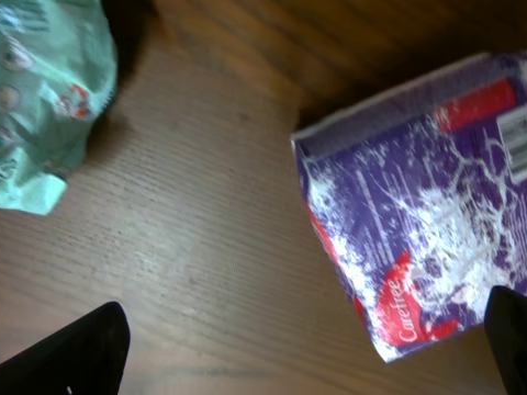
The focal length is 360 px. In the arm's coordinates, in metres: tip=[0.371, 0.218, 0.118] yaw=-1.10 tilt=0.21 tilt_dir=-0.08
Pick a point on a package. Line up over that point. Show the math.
Package: at (429, 175)
Spot straight below the gripper: (274, 201)
Gap right in the picture ≈ 0.067 m
Gap up in the picture ≈ 0.026 m
Picture right, in the arm's axes = (cos(yaw), sin(yaw)) = (cos(-1.10), sin(-1.10)) = (0.454, -0.891)
Picture up, in the arm's axes = (-sin(yaw), cos(yaw)) = (0.891, 0.454)
Move = gap right × picture right + gap up × picture up = 0.067 × (0.454, -0.891) + 0.026 × (0.891, 0.454) = (0.054, -0.048) m
New position = tip + move = (0.371, 0.218) + (0.054, -0.048) = (0.425, 0.170) m
Distance to move = √(0.054² + (-0.048)²) = 0.072 m
Lined up before moving (within 0.02 m)? 0.072 ≥ 0.02, so no
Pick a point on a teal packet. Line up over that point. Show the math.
Teal packet: at (40, 78)
Spot straight below the gripper: (274, 201)
Gap right in the picture ≈ -0.105 m
Gap up in the picture ≈ 0.068 m
Picture right, in the arm's axes = (cos(yaw), sin(yaw)) = (cos(-1.10), sin(-1.10)) = (0.454, -0.891)
Picture up, in the arm's axes = (-sin(yaw), cos(yaw)) = (0.891, 0.454)
Move = gap right × picture right + gap up × picture up = -0.105 × (0.454, -0.891) + 0.068 × (0.891, 0.454) = (0.013, 0.124) m
New position = tip + move = (0.371, 0.218) + (0.013, 0.124) = (0.384, 0.342) m
Distance to move = √(0.013² + 0.124²) = 0.125 m
Lined up before moving (within 0.02 m)? 0.125 ≥ 0.02, so no
